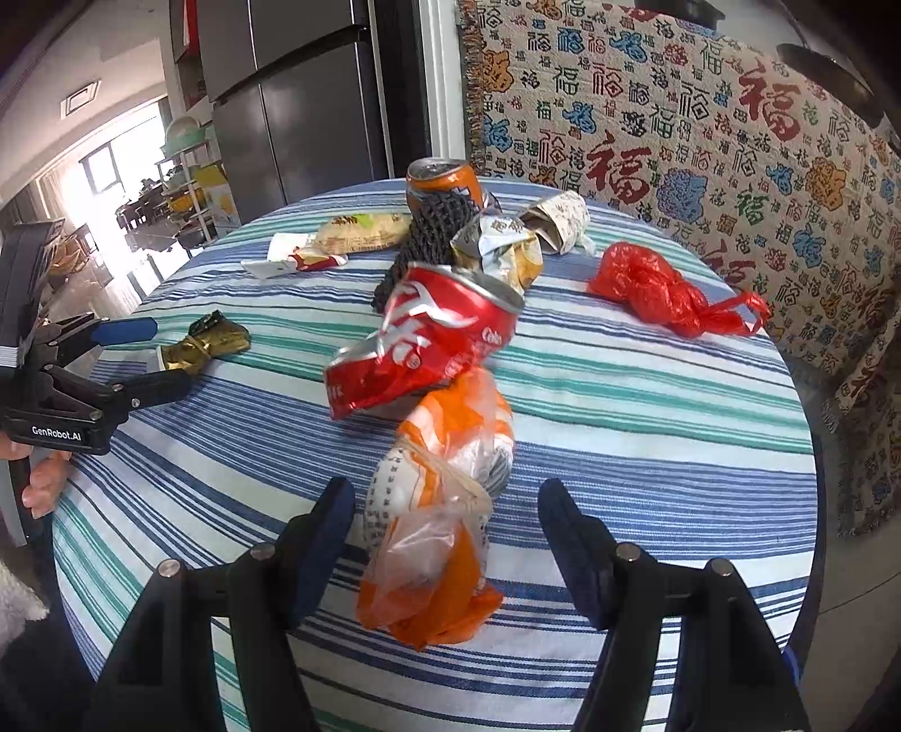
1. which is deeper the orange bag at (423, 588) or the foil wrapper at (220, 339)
I'd go with the foil wrapper.
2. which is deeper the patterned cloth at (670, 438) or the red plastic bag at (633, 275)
I'd go with the red plastic bag.
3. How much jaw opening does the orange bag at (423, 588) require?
Best guess: 1.4 in.
